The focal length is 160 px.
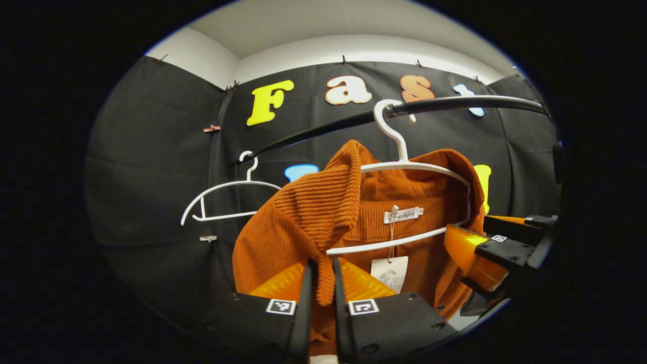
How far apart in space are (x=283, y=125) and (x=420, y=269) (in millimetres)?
836

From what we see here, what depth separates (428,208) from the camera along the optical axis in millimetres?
188

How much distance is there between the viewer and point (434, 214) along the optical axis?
0.187m

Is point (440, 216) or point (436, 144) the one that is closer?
point (440, 216)

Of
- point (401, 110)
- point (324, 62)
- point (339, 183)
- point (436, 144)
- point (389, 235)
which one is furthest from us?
point (324, 62)

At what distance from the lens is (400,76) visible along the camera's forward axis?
62.9cm

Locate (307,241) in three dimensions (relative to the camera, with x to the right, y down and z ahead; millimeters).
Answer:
(-12, 48, 115)

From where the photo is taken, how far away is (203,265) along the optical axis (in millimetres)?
639

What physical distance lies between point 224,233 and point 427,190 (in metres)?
0.993

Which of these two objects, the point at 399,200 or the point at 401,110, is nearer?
the point at 401,110

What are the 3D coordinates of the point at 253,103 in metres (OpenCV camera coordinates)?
(-0.417, -0.561, 0.796)

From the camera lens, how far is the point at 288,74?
0.773 m

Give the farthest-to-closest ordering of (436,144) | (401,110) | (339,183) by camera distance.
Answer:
(436,144), (401,110), (339,183)

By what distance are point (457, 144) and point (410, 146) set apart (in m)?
0.235

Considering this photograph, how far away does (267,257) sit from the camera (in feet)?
0.425

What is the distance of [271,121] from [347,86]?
1.510 feet

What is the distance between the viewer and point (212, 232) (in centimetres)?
75.8

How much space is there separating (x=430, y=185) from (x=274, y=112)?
84.7 cm

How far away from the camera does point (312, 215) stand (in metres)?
0.118

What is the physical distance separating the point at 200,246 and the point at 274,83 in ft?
3.887

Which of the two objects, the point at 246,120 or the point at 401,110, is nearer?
the point at 401,110

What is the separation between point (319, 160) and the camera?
2.369 feet

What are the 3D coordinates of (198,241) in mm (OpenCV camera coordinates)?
(-700, 359, 659)
